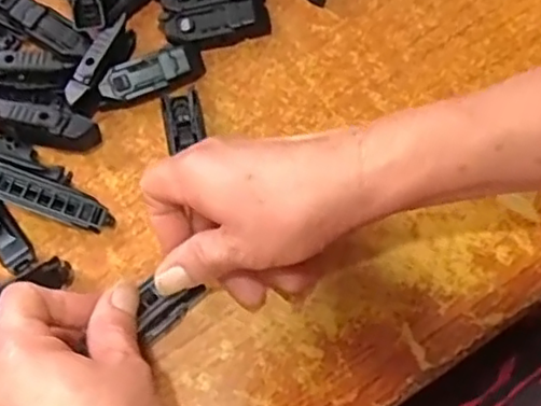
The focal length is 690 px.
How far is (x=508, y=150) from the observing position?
0.953 ft

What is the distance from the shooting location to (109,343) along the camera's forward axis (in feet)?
1.017

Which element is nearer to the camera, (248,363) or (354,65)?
(248,363)

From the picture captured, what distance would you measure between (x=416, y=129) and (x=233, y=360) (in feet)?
0.523

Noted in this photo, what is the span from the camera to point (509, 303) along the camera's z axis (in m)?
0.377

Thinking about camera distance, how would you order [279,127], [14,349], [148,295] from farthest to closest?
[279,127]
[148,295]
[14,349]

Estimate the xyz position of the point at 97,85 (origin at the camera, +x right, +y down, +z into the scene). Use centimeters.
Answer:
(-10.1, -6.8, 40.6)

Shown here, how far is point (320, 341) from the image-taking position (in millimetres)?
372

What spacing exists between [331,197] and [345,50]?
163mm

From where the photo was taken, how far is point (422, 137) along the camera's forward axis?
29.2 centimetres

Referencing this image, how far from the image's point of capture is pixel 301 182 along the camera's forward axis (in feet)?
0.988

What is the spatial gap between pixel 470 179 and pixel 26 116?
0.808 ft

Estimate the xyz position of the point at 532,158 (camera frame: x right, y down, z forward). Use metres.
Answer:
(0.109, -0.018, 0.292)

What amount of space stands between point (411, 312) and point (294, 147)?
12.5 centimetres

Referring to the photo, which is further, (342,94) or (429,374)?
(342,94)

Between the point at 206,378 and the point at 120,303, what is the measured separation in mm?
66

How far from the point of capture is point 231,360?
0.368 metres

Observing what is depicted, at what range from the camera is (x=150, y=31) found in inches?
17.12

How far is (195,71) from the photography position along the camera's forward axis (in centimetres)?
42.1

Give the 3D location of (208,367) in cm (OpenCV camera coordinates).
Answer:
(-3.3, 8.9, 36.7)

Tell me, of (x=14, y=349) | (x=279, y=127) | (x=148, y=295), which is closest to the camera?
(x=14, y=349)

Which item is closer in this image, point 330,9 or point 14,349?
point 14,349

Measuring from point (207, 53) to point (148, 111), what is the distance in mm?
52
